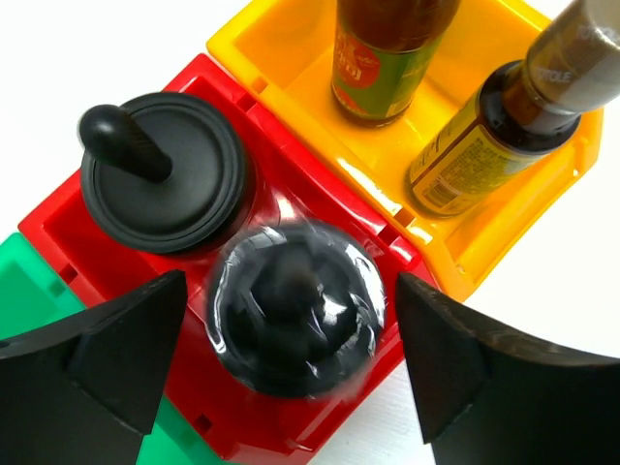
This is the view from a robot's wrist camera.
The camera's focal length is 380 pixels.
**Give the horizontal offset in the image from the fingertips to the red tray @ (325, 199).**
Right by 1.5 centimeters

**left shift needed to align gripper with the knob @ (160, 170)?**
Yes

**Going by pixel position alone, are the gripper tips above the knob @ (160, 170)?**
No

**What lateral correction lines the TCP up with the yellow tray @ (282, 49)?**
Left by 0.7 centimeters

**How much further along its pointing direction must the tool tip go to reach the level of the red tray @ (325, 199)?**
About 4.2 centimeters

